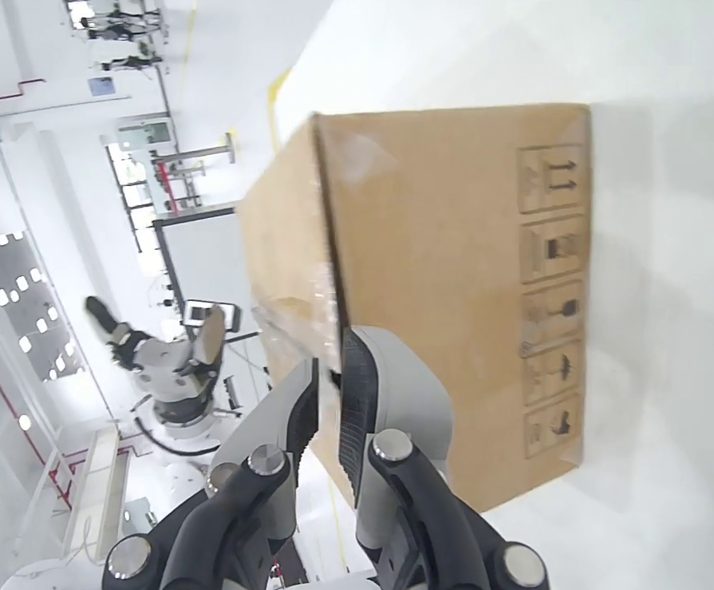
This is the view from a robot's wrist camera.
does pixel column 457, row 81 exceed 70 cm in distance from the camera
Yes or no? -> no
